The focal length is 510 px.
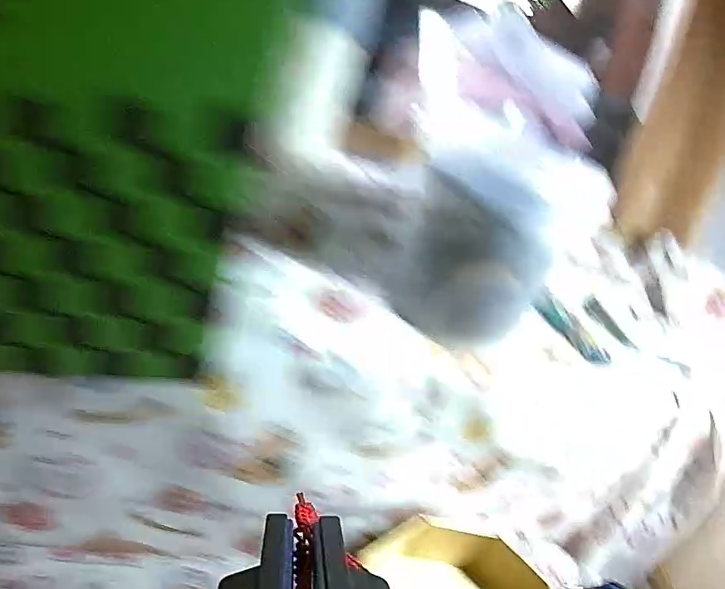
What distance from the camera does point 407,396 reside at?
8.83 inches

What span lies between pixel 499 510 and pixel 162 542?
0.213m

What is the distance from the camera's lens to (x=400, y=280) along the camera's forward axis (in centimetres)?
25.2

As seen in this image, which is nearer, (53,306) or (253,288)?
(53,306)

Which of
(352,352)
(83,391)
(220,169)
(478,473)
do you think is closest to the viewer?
(220,169)

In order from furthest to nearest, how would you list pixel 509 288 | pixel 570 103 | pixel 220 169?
pixel 570 103
pixel 509 288
pixel 220 169

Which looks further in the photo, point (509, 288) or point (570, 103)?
point (570, 103)

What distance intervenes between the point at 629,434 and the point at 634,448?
0.026 metres

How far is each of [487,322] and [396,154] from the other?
0.141 m

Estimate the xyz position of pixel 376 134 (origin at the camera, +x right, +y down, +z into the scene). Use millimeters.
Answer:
(11, -107, 331)

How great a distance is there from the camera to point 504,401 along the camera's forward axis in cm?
24.0

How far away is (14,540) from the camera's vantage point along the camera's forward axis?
0.649 ft

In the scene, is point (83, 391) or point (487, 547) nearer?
point (83, 391)

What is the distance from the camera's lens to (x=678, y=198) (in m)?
0.399

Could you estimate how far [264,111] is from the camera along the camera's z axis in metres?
0.121

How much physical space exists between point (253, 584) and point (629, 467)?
0.338 metres

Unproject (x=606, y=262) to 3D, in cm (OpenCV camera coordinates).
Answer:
(19.6, -3.3, 37.8)

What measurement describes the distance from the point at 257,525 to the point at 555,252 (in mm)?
203

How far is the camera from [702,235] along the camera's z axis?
0.391 meters

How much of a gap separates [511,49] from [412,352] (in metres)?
0.289

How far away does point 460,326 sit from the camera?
0.240 meters

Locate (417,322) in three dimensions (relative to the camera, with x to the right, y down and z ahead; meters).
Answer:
(0.026, 0.013, 0.245)

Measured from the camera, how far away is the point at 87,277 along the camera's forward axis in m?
0.129
